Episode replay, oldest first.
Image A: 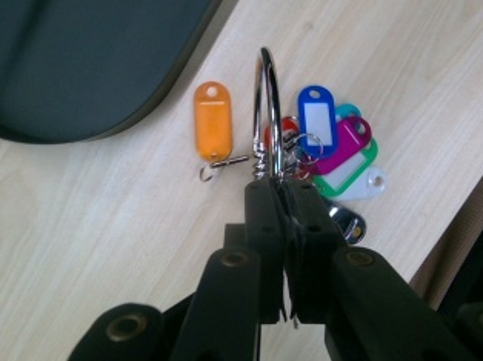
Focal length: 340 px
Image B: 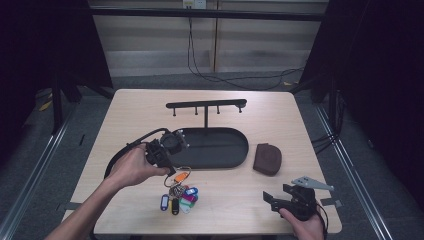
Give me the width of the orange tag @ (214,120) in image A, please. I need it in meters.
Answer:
0.022 metres
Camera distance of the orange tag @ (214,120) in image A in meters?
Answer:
0.201 metres
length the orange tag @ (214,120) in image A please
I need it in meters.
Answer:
0.048 metres
